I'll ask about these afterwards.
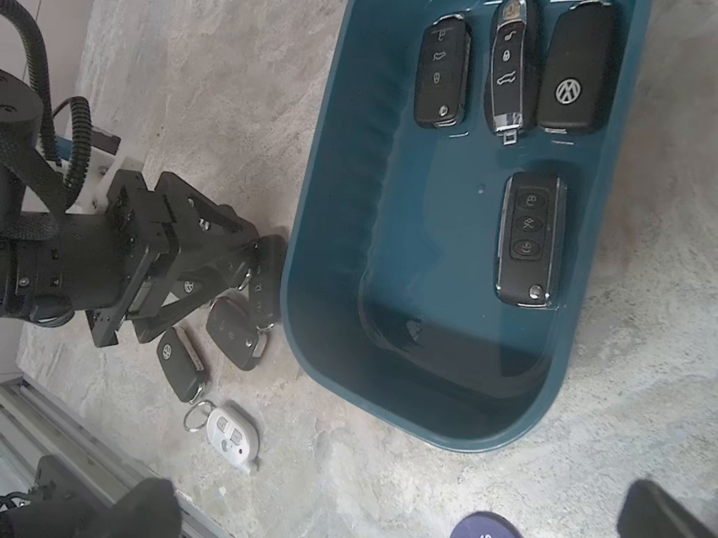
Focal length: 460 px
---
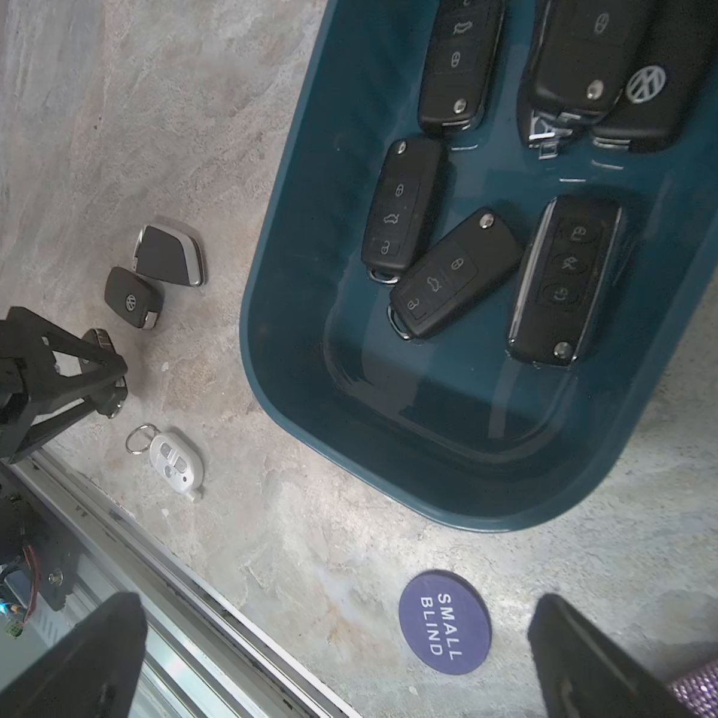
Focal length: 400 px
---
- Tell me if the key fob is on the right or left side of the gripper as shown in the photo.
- Right.
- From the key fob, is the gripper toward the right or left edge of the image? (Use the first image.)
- Left.
